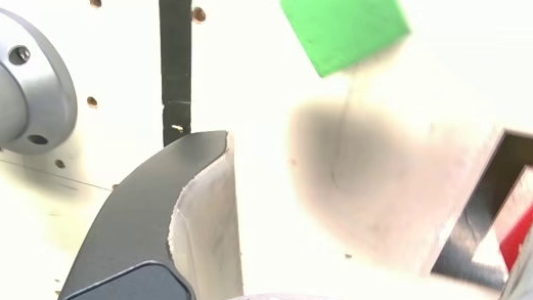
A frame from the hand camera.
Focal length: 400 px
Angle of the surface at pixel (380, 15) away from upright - 84°
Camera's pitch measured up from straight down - 31°
